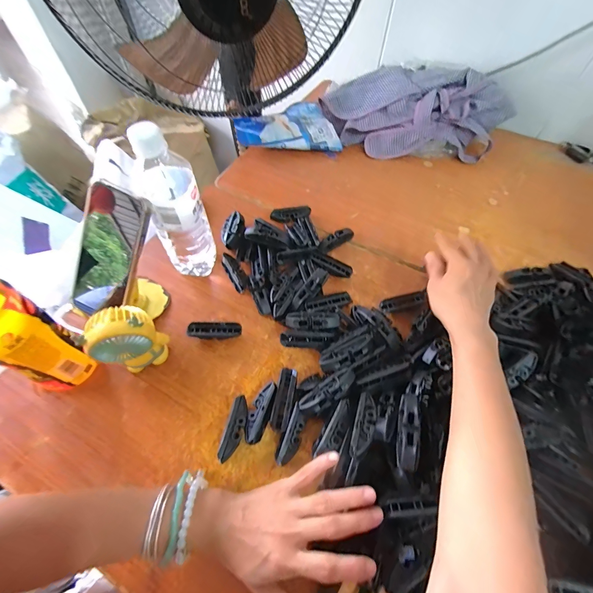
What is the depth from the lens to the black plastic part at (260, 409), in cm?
34.9
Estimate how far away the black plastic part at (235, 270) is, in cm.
45.4
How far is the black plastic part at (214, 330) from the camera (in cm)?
40.4
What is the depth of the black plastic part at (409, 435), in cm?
30.3
